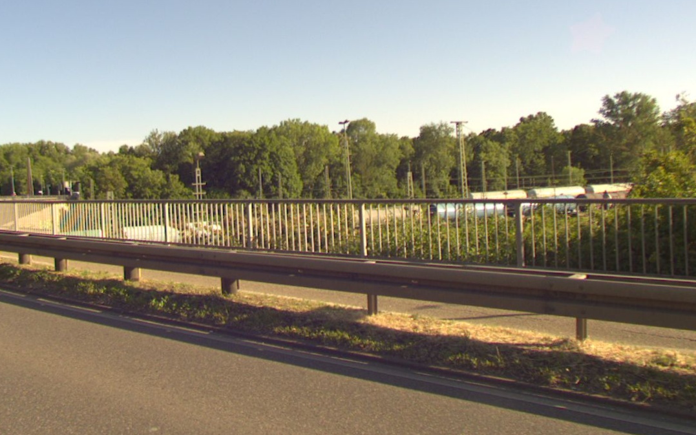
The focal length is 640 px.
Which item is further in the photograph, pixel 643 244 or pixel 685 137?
pixel 685 137

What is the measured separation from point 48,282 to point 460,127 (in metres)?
62.9

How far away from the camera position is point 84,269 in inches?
373

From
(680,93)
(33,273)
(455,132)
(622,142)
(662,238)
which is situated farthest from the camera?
(455,132)

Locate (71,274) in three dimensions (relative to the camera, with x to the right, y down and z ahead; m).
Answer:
(-4.11, 0.83, 9.15)

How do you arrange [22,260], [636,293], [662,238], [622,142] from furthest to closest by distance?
[622,142] > [22,260] > [662,238] > [636,293]

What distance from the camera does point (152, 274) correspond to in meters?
9.82

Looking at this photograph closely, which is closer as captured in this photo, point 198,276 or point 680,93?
point 198,276

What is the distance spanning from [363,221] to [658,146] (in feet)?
19.5

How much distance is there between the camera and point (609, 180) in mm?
14550

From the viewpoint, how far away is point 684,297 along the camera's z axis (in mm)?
5019

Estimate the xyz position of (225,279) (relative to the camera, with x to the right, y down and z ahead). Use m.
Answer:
(-1.78, 0.87, 9.15)

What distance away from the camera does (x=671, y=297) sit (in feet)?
16.5

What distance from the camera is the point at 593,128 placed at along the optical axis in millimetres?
13556

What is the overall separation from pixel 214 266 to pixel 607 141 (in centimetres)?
905

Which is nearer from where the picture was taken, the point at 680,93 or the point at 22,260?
the point at 22,260

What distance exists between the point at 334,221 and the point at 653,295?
645 centimetres

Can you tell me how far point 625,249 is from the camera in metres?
8.72

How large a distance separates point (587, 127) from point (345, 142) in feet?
87.2

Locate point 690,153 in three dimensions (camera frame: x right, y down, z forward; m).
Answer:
(6.13, -1.16, 12.75)

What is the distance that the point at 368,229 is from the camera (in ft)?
35.5

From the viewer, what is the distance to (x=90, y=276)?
895 cm

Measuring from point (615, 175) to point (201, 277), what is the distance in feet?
26.4
